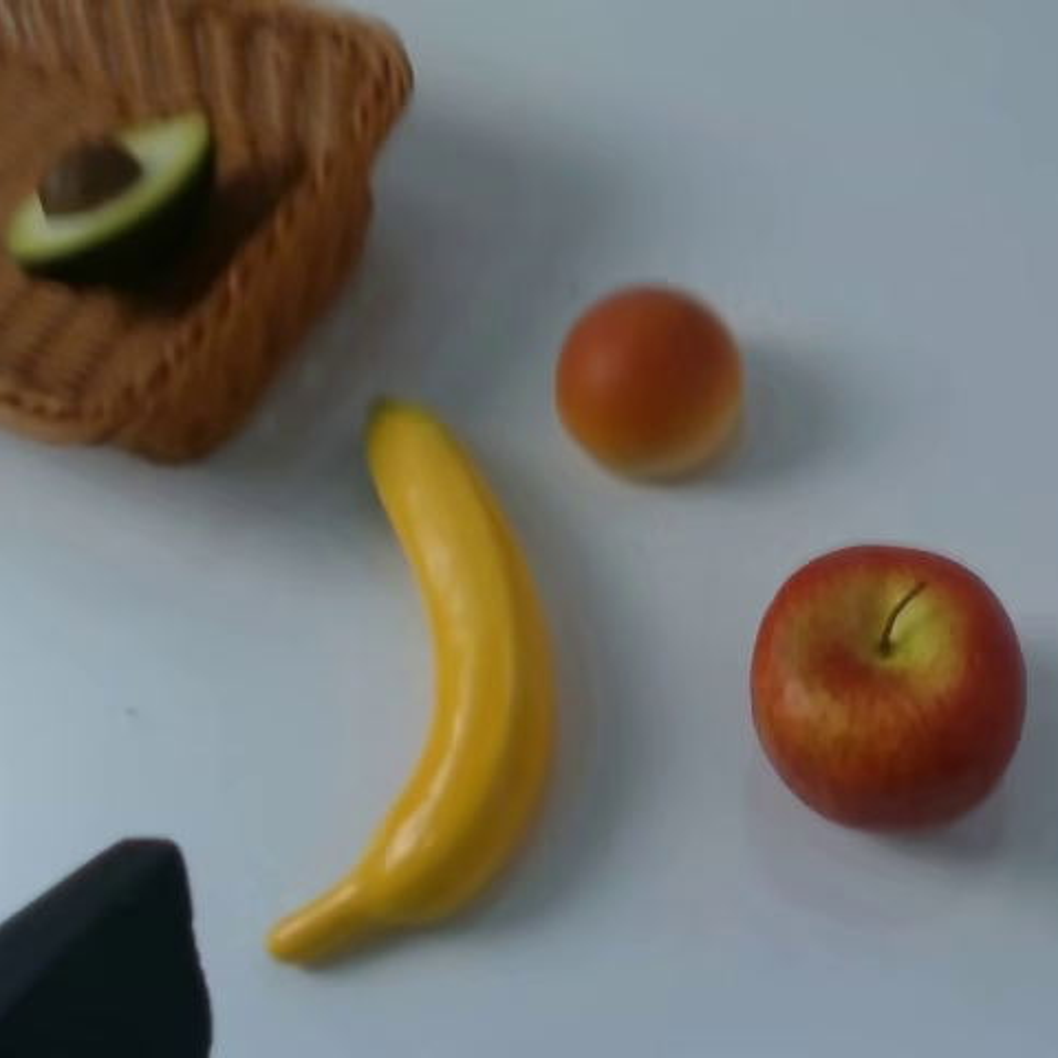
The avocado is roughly 5.1 centimeters across.
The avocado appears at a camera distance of 47.5 centimeters.
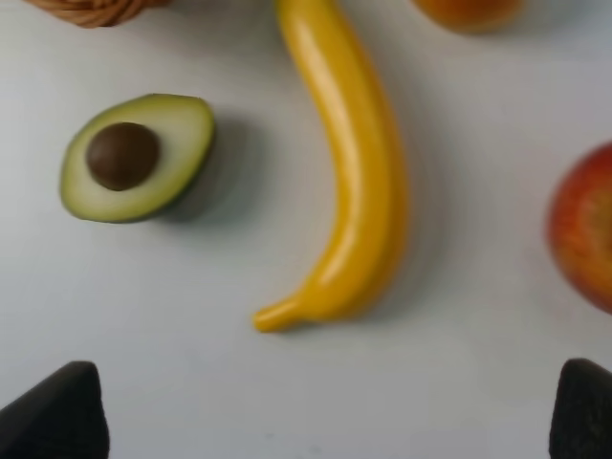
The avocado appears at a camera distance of 29.6 centimeters.
